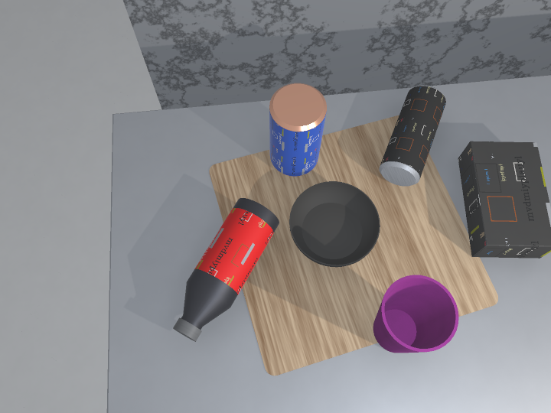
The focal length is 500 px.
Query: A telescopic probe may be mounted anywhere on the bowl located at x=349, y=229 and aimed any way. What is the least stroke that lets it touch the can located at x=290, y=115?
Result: 32 millimeters.
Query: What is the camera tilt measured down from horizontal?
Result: 67 degrees.
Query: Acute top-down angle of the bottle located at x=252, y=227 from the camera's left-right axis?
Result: 61 degrees.
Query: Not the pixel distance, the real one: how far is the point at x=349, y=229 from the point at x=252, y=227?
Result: 131 millimeters.
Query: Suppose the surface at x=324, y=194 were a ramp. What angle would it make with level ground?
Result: 52 degrees.
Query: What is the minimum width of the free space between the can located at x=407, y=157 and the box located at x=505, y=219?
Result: 42 millimeters.
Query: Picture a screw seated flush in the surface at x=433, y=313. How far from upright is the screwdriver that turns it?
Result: 84 degrees.
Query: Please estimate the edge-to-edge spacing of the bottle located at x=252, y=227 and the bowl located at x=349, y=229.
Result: 13 millimeters.
